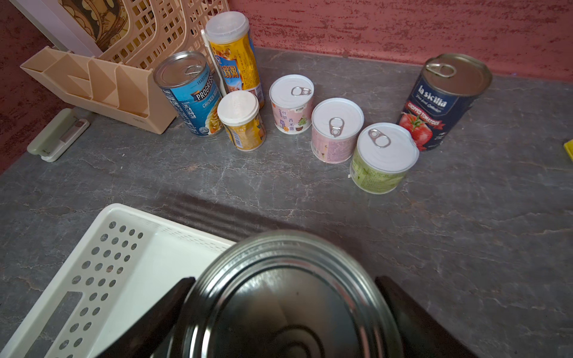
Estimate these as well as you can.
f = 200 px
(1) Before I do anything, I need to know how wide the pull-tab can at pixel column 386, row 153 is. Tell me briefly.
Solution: In reality, the pull-tab can at pixel column 386, row 153 is 7.2 centimeters wide.
